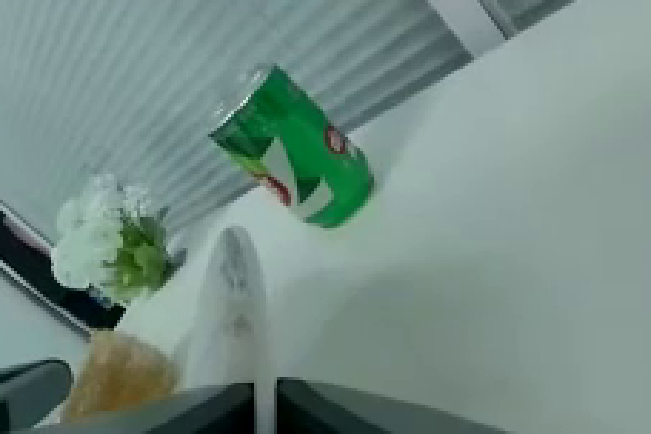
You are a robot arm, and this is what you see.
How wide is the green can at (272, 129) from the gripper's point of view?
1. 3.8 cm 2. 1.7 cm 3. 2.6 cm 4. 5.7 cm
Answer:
4
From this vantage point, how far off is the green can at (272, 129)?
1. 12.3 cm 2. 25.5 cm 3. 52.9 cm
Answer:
2
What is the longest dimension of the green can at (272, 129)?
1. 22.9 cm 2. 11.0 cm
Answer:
2
